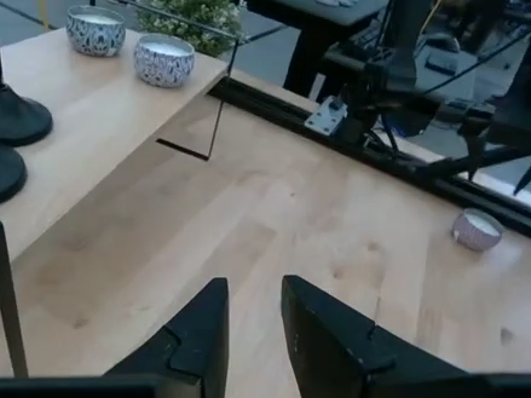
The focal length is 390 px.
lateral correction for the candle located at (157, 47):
left
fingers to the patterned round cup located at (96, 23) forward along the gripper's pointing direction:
0.346 meters
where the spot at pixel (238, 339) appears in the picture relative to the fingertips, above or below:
below
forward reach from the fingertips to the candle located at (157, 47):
0.331 meters
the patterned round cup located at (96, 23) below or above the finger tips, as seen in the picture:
above
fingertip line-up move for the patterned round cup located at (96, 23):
left 0.134 meters, up 0.110 meters
